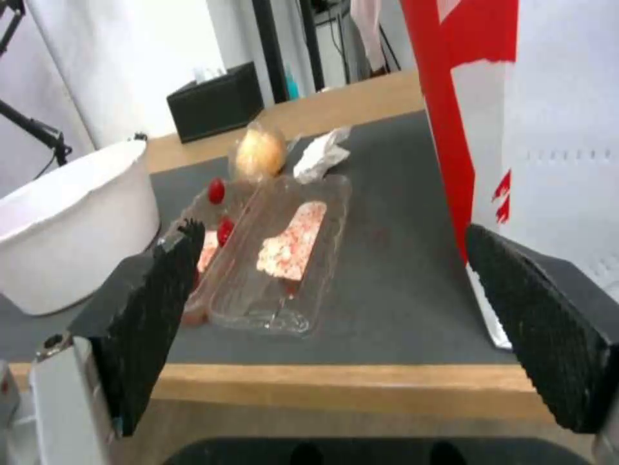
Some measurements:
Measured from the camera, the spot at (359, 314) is 10.0 in away.
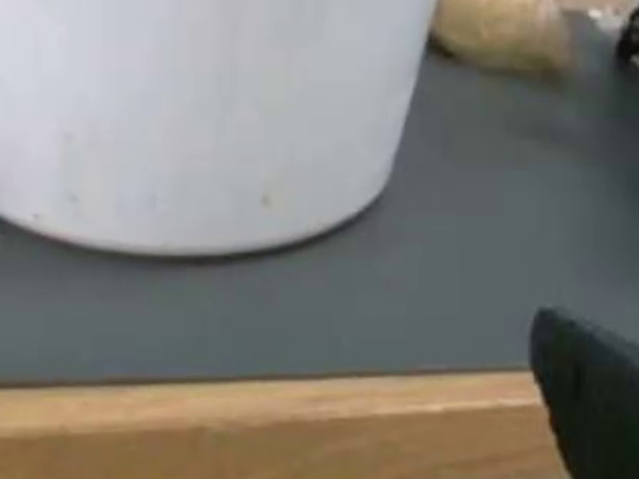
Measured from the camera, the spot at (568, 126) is 15.6 in away.
